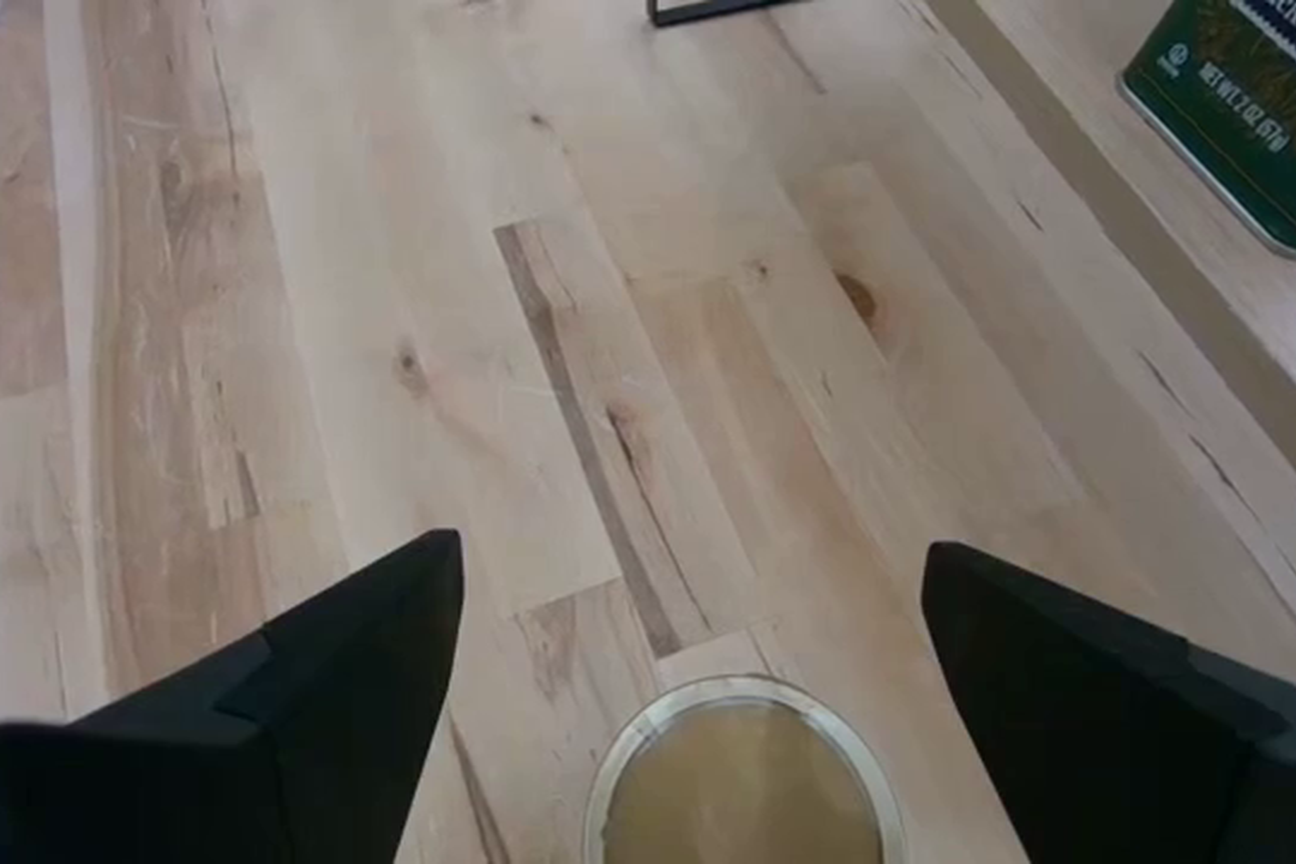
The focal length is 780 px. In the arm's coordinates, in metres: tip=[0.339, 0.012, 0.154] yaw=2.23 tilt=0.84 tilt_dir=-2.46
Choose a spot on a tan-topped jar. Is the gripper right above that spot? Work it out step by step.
Tan-topped jar: at (742, 776)
Going straight down, the gripper lands at: (664, 728)
Error right in the image ~ 0.011 m
Error up in the image ~ -0.023 m
Image right, in the arm's axes = (cos(yaw), sin(yaw)) = (cos(2.23), sin(2.23)) = (-0.612, 0.790)
Image up, in the arm's axes = (-sin(yaw), cos(yaw)) = (-0.790, -0.612)
Move = error right * image right + error up * image up = 0.011 * (-0.612, 0.790) + (-0.023) * (-0.790, -0.612) = (0.011, 0.023) m
Goal = tip + move = (0.339, 0.012) + (0.011, 0.023) = (0.350, 0.035) m
Distance to move = sqrt(0.011**2 + 0.023**2) = 0.025 m
Lined up (within 0.02 m)? 0.025 >= 0.02, so no
